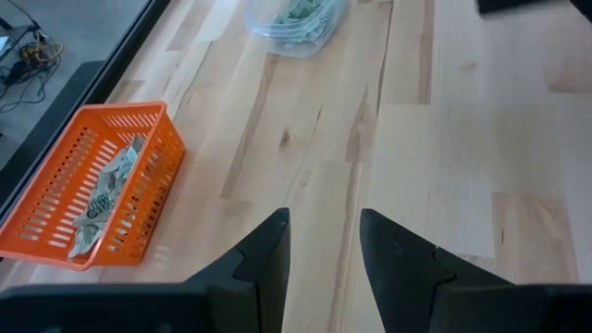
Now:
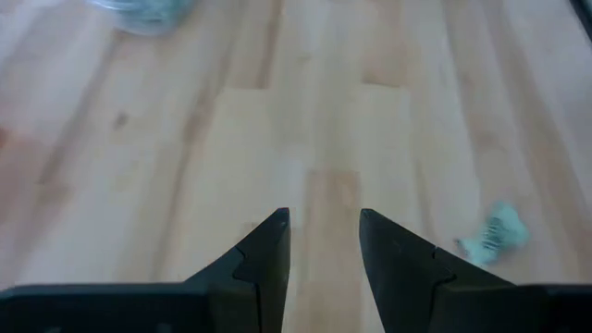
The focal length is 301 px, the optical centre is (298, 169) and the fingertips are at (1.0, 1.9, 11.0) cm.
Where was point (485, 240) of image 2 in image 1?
out of view
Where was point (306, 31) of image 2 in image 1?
[466, 38]
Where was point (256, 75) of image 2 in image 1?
[416, 89]
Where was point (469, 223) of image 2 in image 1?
out of view
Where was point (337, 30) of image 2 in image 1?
[505, 34]
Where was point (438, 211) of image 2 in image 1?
out of view
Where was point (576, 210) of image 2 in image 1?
out of view
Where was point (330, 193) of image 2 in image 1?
[527, 219]
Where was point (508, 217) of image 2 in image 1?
out of view
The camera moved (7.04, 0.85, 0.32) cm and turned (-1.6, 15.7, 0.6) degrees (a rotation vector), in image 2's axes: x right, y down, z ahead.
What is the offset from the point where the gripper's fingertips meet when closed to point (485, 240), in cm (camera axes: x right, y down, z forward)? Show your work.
Match in image 1: out of view, so can't triangulate
Estimated depth ≈ 20.9 cm
Right of the camera = (x - centre x) × depth / focal length = (485 - 298) × 20.9 / 301 = 13.0 cm
Down from the camera = (y - centre y) × depth / focal length = (240 - 169) × 20.9 / 301 = 4.9 cm
From the fingertips = (right, down, depth) - fingertips = (13.0, 4.9, 20.9) - (1.0, 1.9, 11.0) = (12.0, 3.0, 9.9) cm
Between the fingers? no
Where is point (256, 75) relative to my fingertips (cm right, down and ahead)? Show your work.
Match in image 1: (416, 89)
Lens distortion: small
With the camera's turn undone = (416, 89) rotated by (1.6, -15.7, -0.6) degrees = (328, 85)
Shift in x = 328 - 256 = 72 px
Pixels from centre = 328 - 298 = 30 px
Depth = (focal length × move right - pixels from centre × move ahead) / shift = (301 × 7.04 - 30 × 0.32) / 72 = (2119.04 - 9.6) / 72 = 2109.44 / 72 = 29.3 cm
Right of the camera = (x - centre x) × depth / focal length = (256 - 298) × 29.3 / 301 = -4.1 cm
Down from the camera = (y - centre y) × depth / focal length = (75 - 169) × 29.3 / 301 = -9.2 cm
From the fingertips = (right, down, depth) - fingertips = (-4.1, -9.2, 29.3) - (1.0, 1.9, 11.0) = (-5.1, -11.1, 18.3) cm
Between the fingers? no
